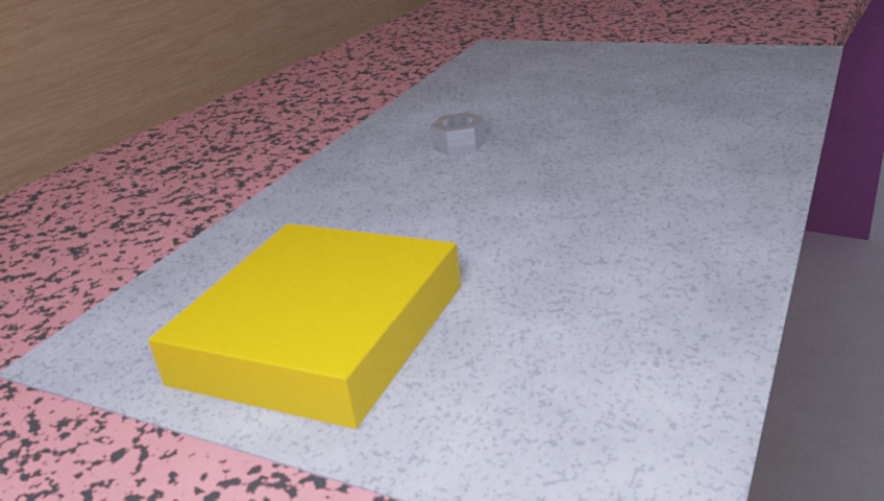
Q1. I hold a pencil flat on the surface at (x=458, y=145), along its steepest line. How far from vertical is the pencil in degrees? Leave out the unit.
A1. 0

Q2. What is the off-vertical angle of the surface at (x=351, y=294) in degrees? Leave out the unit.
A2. 90

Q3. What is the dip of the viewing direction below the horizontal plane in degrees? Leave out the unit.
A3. 29

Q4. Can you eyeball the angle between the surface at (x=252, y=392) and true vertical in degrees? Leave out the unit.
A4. 0

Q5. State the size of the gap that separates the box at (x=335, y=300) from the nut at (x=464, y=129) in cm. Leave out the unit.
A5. 18

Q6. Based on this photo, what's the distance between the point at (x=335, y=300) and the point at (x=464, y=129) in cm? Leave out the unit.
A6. 26

